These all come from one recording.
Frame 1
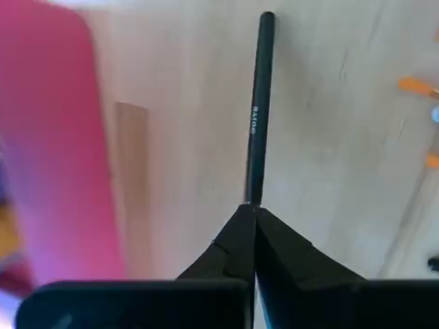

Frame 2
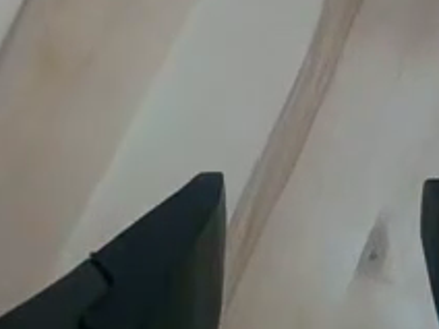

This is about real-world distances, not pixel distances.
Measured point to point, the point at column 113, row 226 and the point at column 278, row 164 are 5.8 cm apart.
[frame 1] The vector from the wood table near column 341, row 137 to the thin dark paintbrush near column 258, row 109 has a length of 4.2 cm.
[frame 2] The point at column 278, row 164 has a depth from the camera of 22.7 cm.
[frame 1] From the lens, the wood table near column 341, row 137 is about 13.5 cm away.
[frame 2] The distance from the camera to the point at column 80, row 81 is 23.1 cm.
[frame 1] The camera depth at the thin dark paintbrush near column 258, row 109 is 12.6 cm.
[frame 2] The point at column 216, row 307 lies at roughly 9.9 cm from the camera.
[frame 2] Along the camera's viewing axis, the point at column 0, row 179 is 22.5 cm out.
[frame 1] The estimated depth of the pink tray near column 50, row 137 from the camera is 15.5 cm.
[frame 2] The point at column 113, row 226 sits 22.2 cm from the camera.
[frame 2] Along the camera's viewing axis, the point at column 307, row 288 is 21.9 cm out.
